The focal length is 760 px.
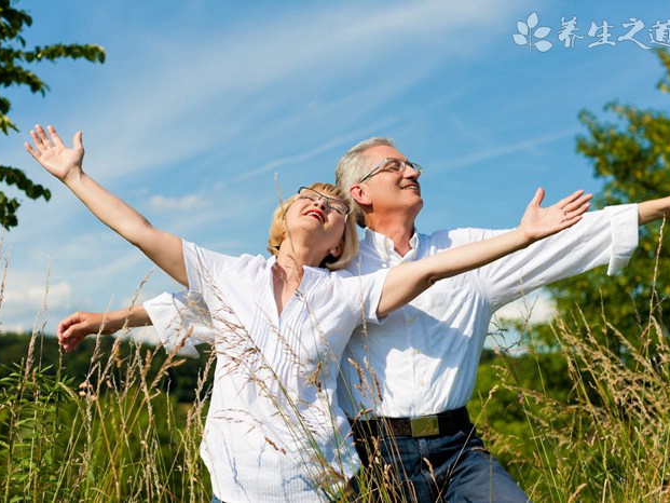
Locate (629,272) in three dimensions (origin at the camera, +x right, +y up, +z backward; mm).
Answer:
(5456, -390, -13889)

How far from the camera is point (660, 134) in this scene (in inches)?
604

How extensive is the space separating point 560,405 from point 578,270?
2.88 ft

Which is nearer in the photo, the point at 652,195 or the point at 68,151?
the point at 68,151

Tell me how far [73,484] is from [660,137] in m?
14.9

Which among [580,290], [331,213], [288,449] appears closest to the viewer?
[288,449]

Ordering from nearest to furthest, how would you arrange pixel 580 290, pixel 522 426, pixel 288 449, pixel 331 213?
pixel 288 449, pixel 331 213, pixel 522 426, pixel 580 290

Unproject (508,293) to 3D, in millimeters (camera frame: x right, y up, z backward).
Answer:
(728, -174, -3153)

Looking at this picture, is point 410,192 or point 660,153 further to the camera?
point 660,153

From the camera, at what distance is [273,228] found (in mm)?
3138

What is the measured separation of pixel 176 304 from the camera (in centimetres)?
298

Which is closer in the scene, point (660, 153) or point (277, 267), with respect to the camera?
point (277, 267)

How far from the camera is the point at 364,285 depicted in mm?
2764

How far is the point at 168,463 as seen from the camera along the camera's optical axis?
7.67 metres

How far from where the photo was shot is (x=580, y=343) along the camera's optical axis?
3.61 m

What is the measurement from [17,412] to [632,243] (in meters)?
2.42

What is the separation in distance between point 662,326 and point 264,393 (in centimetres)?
222

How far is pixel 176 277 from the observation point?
111 inches

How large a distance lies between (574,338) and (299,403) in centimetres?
155

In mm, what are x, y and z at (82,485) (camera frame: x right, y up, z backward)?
(-941, -871, -2835)

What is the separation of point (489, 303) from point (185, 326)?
1251 mm

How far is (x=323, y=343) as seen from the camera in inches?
104

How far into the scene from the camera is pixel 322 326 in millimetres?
2656
